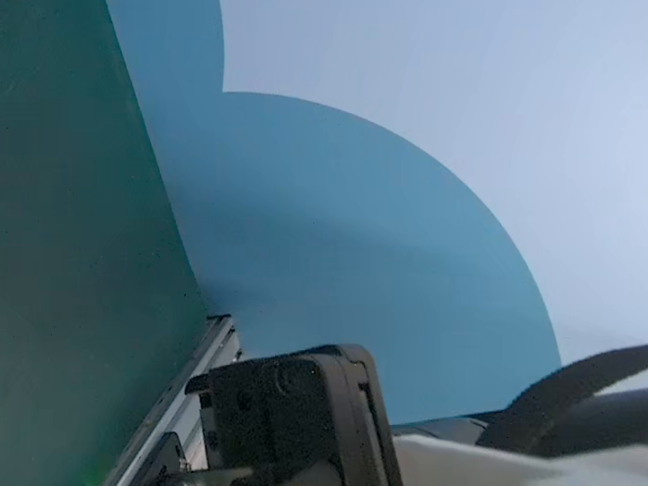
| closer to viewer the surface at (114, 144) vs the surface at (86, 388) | The surface at (86, 388). |
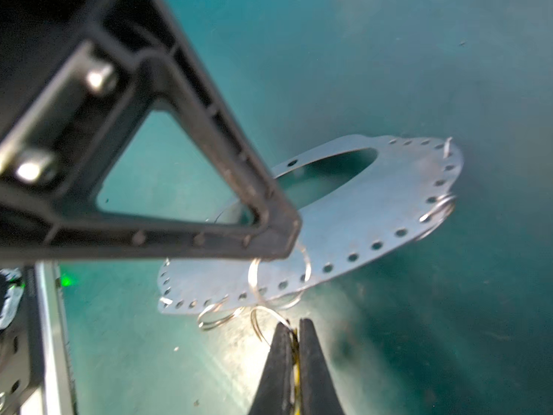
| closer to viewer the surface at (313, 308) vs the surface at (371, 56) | The surface at (313, 308). |
